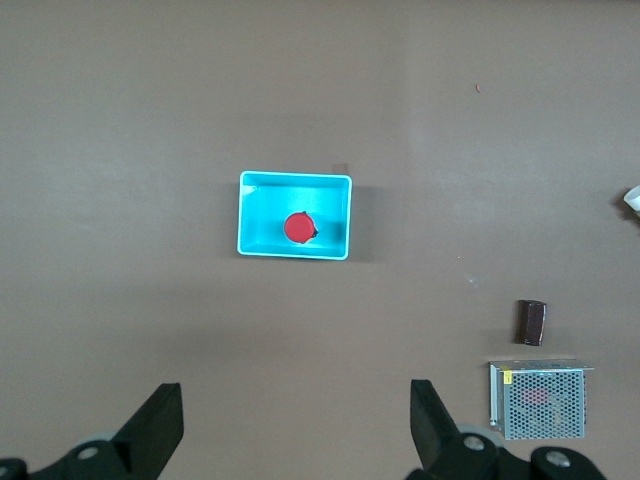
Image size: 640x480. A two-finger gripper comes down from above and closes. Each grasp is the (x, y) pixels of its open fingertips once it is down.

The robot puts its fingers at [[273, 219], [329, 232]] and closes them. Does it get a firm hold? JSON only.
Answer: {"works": true}

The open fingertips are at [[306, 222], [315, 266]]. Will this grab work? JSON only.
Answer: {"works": false, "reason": "finger_hits_object"}

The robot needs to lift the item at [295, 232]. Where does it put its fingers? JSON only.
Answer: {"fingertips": [[295, 205], [306, 249]]}

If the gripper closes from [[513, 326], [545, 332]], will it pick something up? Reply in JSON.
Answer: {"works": true}

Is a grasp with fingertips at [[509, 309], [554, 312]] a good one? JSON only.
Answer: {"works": true}

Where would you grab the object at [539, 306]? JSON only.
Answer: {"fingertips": [[515, 320], [545, 323]]}

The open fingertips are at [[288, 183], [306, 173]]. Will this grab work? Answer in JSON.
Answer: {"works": false, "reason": "too_narrow"}

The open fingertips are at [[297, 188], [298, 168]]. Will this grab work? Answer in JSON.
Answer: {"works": true}

